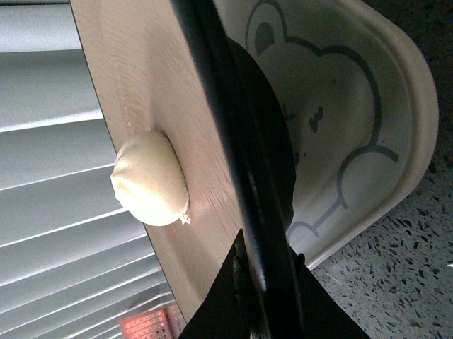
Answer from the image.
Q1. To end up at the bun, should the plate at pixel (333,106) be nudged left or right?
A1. Left

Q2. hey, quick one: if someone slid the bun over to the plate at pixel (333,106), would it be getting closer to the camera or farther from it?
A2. Closer

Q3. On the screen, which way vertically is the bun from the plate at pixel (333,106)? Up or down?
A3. Down

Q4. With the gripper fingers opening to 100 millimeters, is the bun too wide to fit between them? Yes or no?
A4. No

